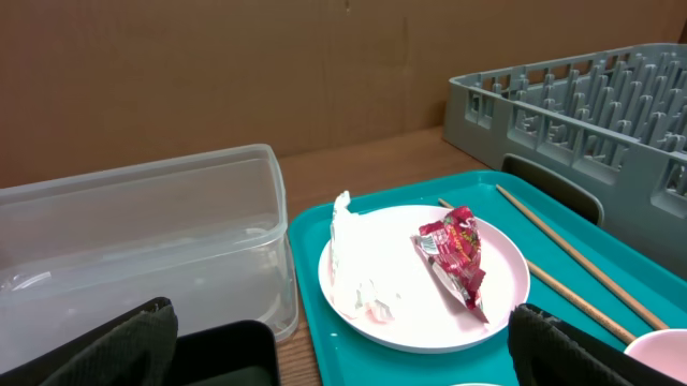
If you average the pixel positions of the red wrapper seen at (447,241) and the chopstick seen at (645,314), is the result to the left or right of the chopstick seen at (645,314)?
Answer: left
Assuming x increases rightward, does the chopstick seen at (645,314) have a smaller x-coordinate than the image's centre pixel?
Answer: no
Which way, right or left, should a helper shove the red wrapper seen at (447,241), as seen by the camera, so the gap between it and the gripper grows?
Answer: right
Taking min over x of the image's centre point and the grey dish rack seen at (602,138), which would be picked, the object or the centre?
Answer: the centre
